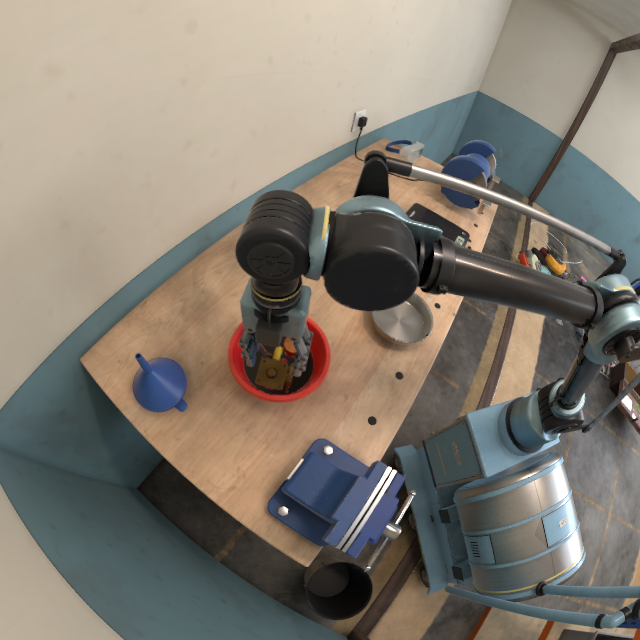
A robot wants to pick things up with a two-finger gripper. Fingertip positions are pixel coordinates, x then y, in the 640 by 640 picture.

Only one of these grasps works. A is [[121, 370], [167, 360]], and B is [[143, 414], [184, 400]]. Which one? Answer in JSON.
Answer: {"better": "A", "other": "slips"}

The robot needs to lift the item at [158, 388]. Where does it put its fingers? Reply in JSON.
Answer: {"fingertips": [[135, 373], [152, 355]]}

